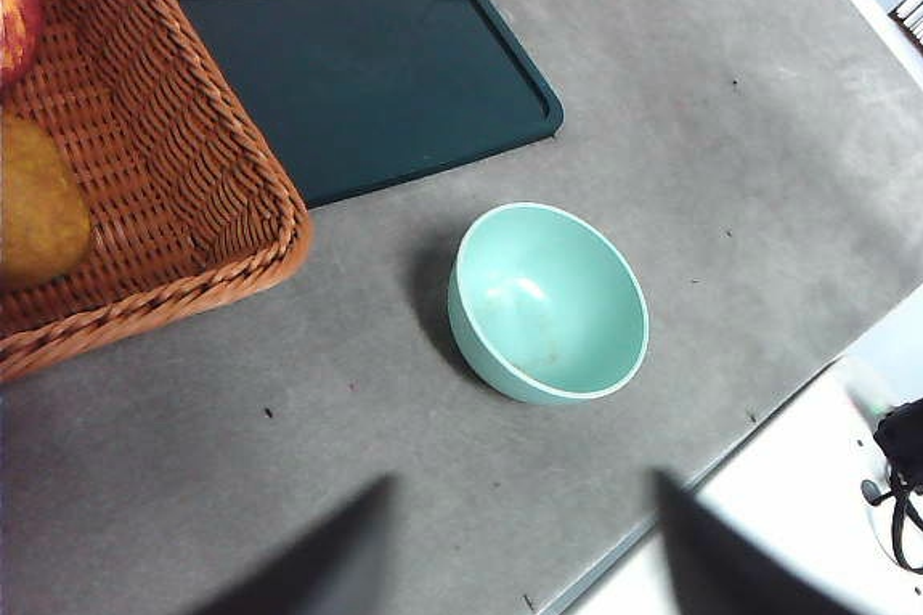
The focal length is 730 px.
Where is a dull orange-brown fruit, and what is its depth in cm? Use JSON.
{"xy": [44, 241], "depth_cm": 28.8}
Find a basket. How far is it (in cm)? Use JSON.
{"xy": [201, 222], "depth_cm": 35.7}
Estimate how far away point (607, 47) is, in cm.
63.2
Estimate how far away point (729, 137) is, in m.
0.660
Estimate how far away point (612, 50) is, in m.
0.634
